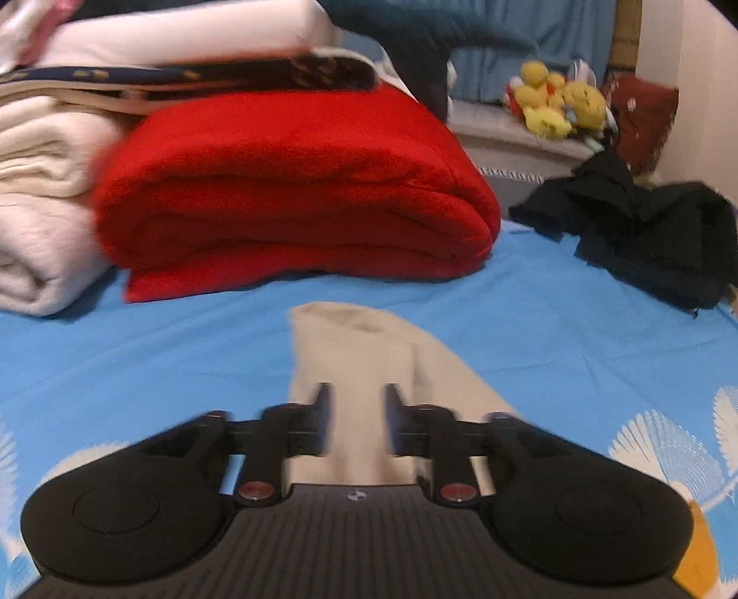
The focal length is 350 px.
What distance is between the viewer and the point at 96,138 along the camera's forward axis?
13.19 inches

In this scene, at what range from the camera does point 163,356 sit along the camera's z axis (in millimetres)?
371

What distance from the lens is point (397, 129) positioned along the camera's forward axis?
14.92 inches

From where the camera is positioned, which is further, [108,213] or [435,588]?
[108,213]

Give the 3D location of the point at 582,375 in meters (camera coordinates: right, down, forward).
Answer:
(0.292, 0.090, 0.375)

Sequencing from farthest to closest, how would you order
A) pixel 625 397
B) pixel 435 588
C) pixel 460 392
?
pixel 625 397, pixel 460 392, pixel 435 588

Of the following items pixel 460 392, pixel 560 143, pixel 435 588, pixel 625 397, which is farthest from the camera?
pixel 560 143

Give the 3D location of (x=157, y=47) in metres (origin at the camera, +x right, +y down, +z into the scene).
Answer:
(-0.272, -0.349, 0.296)

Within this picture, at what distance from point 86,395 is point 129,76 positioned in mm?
427

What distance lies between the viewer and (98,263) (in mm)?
410

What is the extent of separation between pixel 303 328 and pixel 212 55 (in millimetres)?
369

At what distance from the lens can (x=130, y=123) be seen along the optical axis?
0.377 meters

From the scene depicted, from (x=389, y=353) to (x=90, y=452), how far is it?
0.346 meters

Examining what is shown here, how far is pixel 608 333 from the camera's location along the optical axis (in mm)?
434

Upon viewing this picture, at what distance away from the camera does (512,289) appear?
496 mm

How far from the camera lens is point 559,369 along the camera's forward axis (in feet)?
1.256

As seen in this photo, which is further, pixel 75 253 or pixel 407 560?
pixel 75 253

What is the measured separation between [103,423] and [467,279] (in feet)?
1.759

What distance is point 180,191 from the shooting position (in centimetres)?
32.5

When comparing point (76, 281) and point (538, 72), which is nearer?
point (76, 281)

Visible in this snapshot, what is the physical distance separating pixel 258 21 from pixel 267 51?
0.150 ft

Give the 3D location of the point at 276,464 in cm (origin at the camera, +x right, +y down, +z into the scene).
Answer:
(-1.9, 3.5, 6.9)

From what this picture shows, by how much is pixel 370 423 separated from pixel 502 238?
0.496m
